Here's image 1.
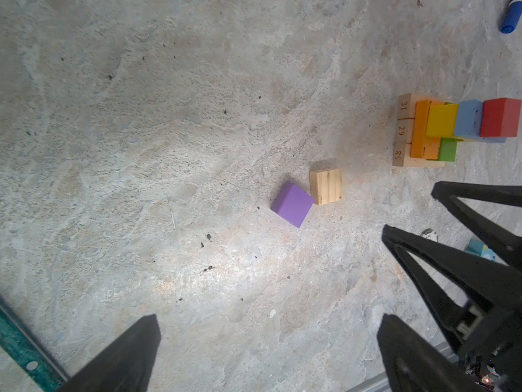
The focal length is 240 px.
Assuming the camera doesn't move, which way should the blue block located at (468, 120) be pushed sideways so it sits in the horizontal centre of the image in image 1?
Left

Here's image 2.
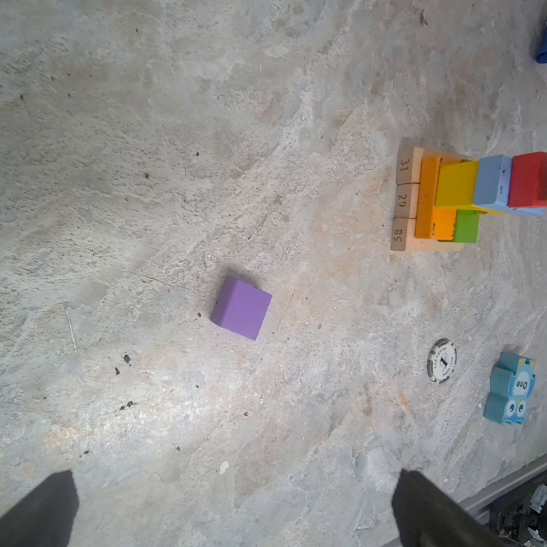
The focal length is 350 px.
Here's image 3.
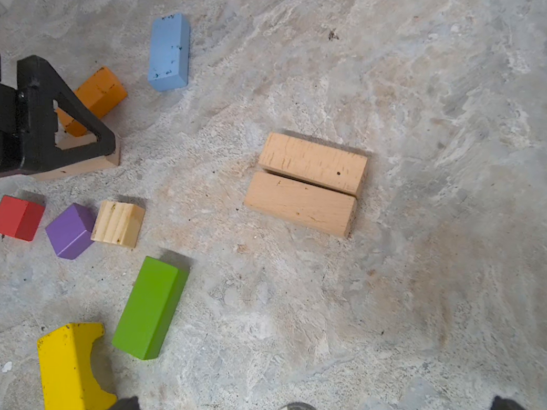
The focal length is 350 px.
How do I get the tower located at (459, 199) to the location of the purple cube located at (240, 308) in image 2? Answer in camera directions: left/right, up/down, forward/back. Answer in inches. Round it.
6 inches to the left, 3 inches down, 1 inch back

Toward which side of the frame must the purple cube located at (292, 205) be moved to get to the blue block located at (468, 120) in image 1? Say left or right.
Right

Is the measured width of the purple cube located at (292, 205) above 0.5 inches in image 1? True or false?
True

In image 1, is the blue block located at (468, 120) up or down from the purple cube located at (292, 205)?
Up

